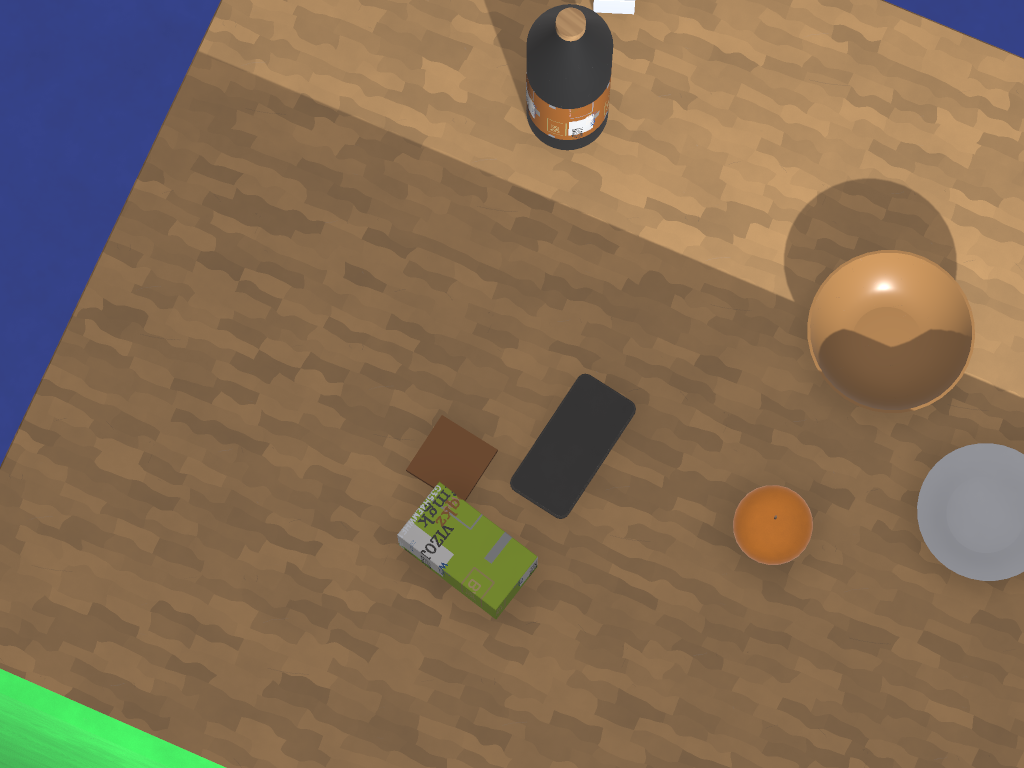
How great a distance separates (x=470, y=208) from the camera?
415.2 cm

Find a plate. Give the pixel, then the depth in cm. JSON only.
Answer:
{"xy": [976, 511], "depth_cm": 407.6}

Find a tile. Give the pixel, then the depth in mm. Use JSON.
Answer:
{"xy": [452, 458], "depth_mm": 4084}

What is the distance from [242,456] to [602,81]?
21.68 inches

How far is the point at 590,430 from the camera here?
409.1 centimetres

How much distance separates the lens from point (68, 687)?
13.264 feet

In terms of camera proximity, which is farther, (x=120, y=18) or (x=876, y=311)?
(x=120, y=18)

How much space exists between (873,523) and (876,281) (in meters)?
0.257

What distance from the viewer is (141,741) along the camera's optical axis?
3509 mm

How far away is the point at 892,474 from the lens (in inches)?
160.97

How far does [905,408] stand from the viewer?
4056mm

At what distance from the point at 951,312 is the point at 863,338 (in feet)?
0.316

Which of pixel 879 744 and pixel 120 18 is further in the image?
pixel 120 18

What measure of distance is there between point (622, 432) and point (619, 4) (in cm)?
46.2

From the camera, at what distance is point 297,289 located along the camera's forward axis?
413.3cm

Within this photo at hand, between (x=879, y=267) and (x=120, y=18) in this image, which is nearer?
(x=879, y=267)

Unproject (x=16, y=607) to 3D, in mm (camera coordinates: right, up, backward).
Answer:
(-516, -233, -4061)

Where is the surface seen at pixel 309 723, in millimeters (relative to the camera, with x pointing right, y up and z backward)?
(-209, -351, -4034)

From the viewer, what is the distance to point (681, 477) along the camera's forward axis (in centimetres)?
408.9
